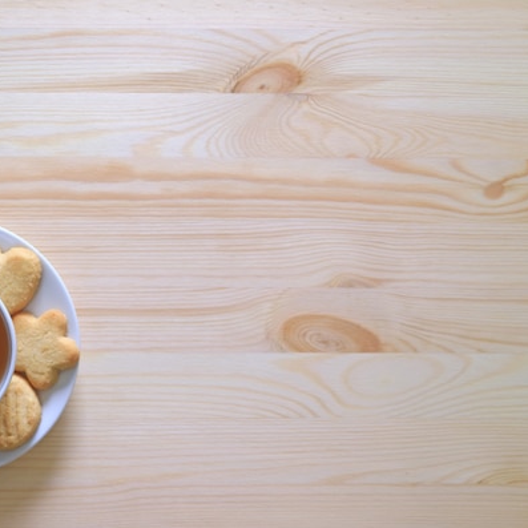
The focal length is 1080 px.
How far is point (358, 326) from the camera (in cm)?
66.7
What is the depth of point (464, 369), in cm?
66.7
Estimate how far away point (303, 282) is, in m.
0.668
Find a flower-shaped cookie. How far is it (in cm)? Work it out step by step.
Pixel: (44, 347)
Edge pixels: (40, 317), (48, 387)
Apparent size = √((48 − 40)² + (387 − 317)²) = 70 px
Real size ≈ 4.0 cm
Depth = focal length × real size ÷ apparent size = 1080 × 4.0 ÷ 70 = 61.7 cm
